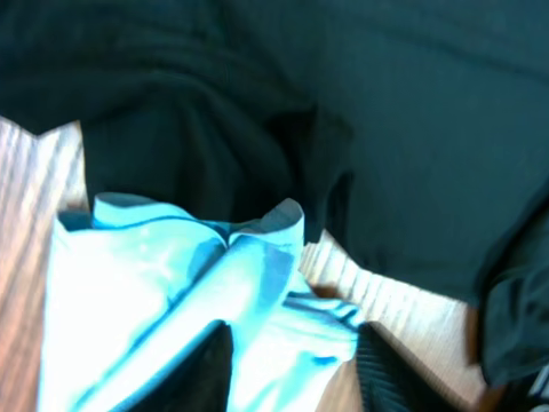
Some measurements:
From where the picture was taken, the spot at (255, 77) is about 17 centimetres away.
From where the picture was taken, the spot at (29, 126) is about 15 centimetres away.
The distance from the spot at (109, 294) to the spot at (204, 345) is 15 centimetres.
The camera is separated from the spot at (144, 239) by 19 centimetres.
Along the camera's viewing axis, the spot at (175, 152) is 19 centimetres out.
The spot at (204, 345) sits 8 centimetres from the camera.
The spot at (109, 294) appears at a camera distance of 20 centimetres.
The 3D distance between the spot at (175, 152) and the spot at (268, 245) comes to 7 centimetres.
